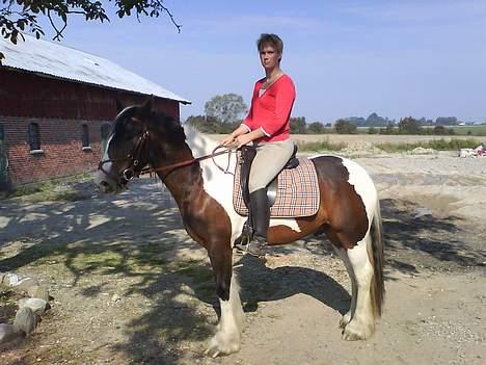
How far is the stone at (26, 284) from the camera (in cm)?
561.7
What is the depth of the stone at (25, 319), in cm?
456.6
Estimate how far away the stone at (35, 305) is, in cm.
501.2
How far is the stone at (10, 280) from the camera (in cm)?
583.2
